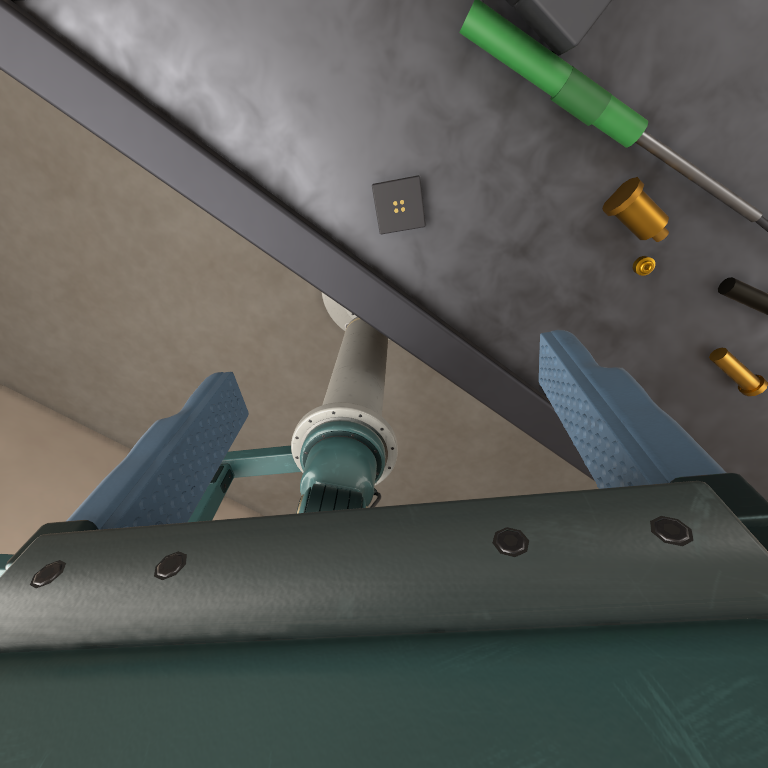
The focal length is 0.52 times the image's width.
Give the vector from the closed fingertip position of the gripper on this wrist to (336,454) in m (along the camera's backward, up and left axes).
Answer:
(-0.453, -0.106, 0.070)

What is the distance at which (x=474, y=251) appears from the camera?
2.120ft

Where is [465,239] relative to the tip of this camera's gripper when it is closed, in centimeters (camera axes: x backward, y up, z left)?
(-48.5, 22.0, -12.6)

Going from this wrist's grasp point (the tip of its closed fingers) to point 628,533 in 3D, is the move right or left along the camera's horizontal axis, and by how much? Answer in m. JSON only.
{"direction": "right", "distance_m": 0.033}

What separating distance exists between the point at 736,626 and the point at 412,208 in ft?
2.06

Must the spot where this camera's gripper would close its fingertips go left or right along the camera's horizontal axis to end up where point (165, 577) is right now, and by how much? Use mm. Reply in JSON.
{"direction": "left", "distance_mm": 32}

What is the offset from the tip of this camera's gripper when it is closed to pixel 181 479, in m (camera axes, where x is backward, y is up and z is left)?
(0.036, -0.030, 0.057)

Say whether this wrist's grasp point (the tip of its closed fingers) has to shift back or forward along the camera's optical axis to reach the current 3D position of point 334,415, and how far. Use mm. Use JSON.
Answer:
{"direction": "forward", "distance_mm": 494}

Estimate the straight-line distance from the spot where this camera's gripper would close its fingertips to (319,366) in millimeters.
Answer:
1519

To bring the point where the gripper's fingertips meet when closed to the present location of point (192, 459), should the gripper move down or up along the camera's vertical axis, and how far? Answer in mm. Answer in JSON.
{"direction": "down", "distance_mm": 25}

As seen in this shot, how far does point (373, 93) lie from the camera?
21.63 inches

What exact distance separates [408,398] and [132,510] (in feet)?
5.31

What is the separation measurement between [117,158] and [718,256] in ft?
5.24

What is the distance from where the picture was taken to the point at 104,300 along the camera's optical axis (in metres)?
1.54

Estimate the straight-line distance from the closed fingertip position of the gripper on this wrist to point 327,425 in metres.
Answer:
0.50

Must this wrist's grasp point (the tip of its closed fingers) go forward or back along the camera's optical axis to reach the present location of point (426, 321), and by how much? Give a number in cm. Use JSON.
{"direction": "forward", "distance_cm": 51.8}

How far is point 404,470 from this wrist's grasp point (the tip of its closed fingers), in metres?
1.80

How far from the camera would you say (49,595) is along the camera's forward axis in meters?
0.06

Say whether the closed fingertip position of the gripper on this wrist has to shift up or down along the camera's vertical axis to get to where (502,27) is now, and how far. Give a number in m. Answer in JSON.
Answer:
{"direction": "up", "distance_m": 0.415}

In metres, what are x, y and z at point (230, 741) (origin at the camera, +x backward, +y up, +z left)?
(-0.041, -0.036, 0.015)
